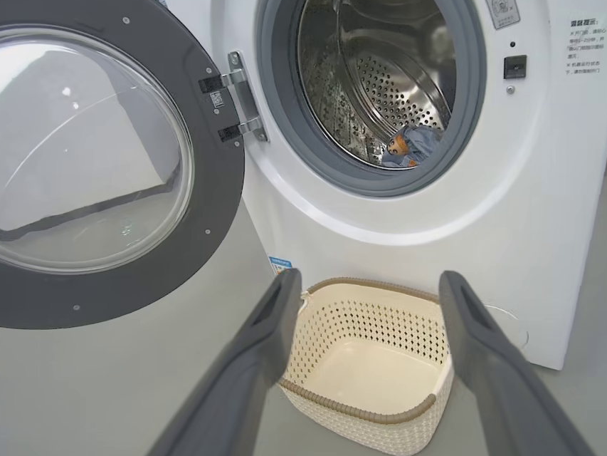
Query: Which is nearer to us in this shot, pixel x=283, y=183 or pixel x=45, y=206?
[a] pixel x=283, y=183
[b] pixel x=45, y=206
Result: b
Query: Compare the depth of pixel x=104, y=338 and pixel x=69, y=240; which is closer to the camera?
[a] pixel x=69, y=240
[b] pixel x=104, y=338
Result: a
Query: Please tell me the depth of pixel x=29, y=417 as seen from the camera.
[a] 18 in
[b] 6 in
[c] 29 in
[d] 10 in
Result: c
Query: How far into the scene is pixel x=375, y=123, counting from the camera?
[a] 26 in
[b] 12 in
Result: a
